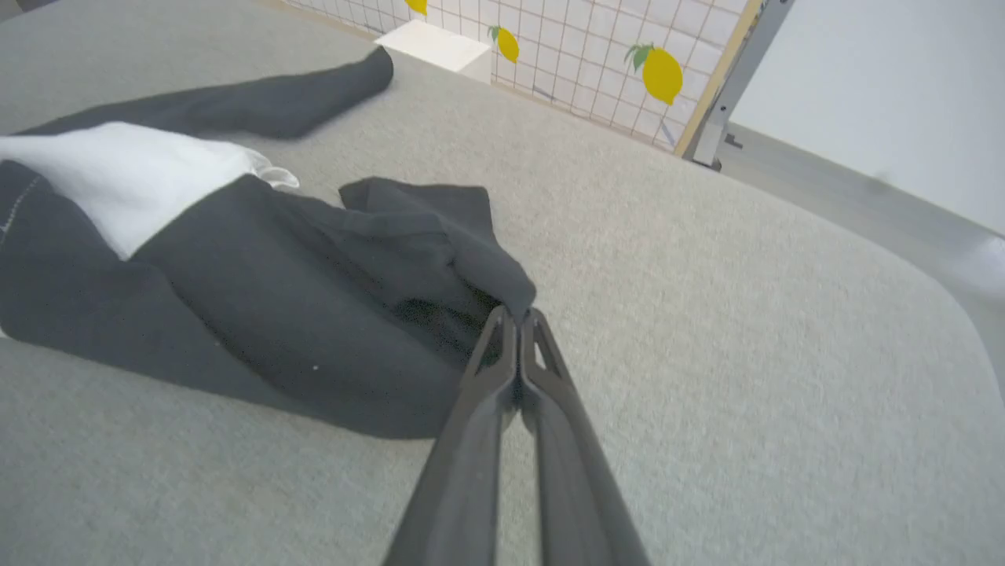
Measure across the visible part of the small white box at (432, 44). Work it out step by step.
True span ≈ 24.5 cm
Opposite edges: (393, 30), (490, 65)
Span in pixels = √((490 - 393)² + (65 - 30)²) = 103 px
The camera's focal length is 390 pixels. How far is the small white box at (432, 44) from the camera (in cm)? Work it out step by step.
Distance = focal length · true span / span in pixels = 390 · 24.5 / 103 = 92.8 cm
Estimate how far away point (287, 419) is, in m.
0.194
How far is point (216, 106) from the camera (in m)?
0.293
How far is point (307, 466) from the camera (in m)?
0.184
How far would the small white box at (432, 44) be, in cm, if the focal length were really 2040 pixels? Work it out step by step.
Distance = focal length · true span / span in pixels = 2040 · 24.5 / 103 = 485.2 cm
